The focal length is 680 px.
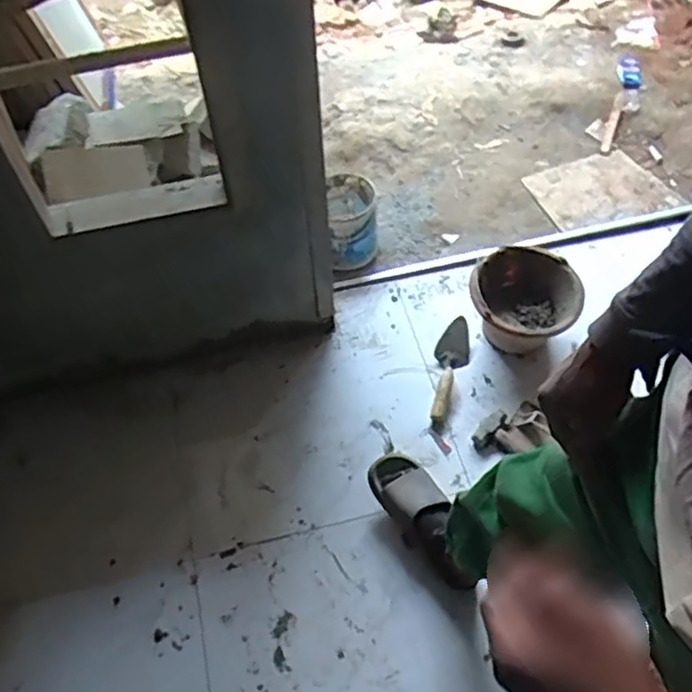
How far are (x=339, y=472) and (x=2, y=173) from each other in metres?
0.888

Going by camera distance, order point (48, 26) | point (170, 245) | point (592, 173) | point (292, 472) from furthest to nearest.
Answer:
point (592, 173)
point (48, 26)
point (292, 472)
point (170, 245)

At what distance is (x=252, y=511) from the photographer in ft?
4.834

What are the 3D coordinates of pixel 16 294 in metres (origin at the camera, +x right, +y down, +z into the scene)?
(-0.635, -0.099, 1.316)

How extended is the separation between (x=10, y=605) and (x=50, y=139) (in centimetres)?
125.4

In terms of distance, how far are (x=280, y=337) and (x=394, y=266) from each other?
0.441 m

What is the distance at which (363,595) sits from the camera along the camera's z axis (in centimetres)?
137.6

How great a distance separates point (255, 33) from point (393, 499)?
3.022 ft

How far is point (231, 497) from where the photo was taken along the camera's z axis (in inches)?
58.66

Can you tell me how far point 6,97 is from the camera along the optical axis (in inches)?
74.43

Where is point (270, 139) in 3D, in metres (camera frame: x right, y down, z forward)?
(-0.145, -0.397, 1.311)

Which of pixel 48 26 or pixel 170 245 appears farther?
pixel 48 26

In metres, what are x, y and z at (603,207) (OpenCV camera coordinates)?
(0.805, -0.433, 2.142)

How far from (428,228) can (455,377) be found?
0.613m

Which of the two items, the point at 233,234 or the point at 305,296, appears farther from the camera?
the point at 305,296

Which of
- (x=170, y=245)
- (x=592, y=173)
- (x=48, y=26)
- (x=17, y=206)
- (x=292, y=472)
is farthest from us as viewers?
(x=592, y=173)

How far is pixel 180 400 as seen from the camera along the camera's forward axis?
63.36 inches

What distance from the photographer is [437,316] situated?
69.84 inches

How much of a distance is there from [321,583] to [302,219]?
2.561ft

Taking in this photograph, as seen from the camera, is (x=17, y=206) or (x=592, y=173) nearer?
(x=17, y=206)

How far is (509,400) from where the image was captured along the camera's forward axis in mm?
1612

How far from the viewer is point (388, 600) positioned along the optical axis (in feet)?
4.490

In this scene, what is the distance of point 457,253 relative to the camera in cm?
192.7
